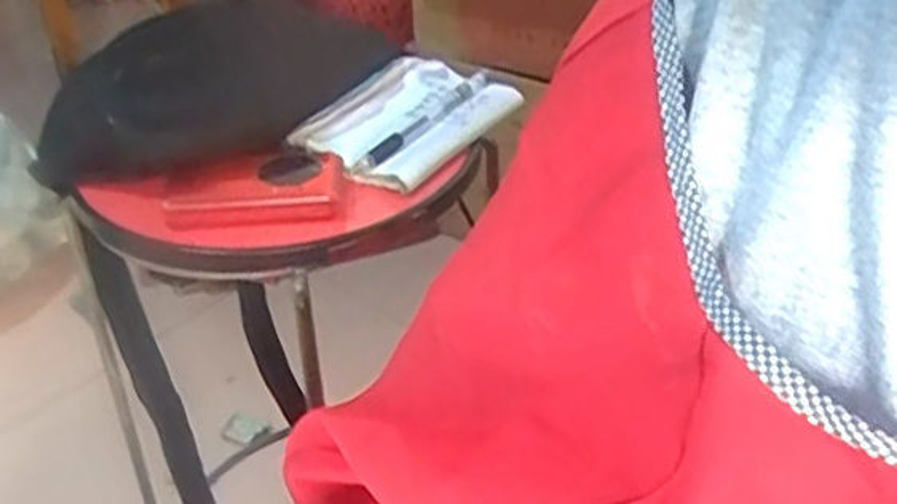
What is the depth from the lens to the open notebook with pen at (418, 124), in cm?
66.4
